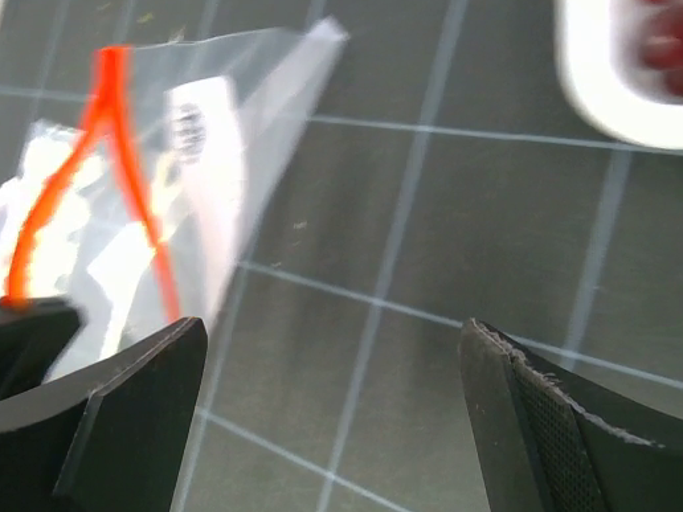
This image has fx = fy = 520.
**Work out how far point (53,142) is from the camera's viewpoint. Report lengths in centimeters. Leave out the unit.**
47.2

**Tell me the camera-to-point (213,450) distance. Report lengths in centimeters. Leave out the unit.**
34.7

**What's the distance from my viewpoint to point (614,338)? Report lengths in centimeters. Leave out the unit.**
24.9

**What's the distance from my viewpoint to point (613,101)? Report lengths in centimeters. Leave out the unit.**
17.2

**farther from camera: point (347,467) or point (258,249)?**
point (258,249)

